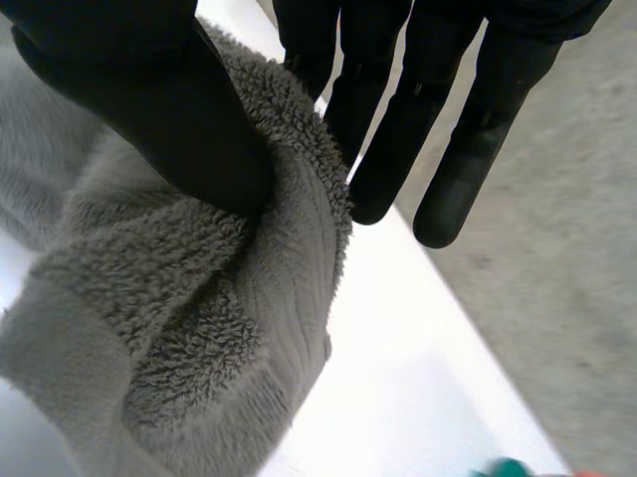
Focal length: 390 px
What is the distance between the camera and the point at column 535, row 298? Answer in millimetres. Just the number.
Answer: 599
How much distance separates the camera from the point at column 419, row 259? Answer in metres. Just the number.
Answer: 0.652
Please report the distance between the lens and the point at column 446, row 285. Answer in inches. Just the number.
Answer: 26.5
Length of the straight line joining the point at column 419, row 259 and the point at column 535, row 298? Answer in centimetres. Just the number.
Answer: 18.3
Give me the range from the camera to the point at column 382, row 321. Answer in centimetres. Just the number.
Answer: 45.4
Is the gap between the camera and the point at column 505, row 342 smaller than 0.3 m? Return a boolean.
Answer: False
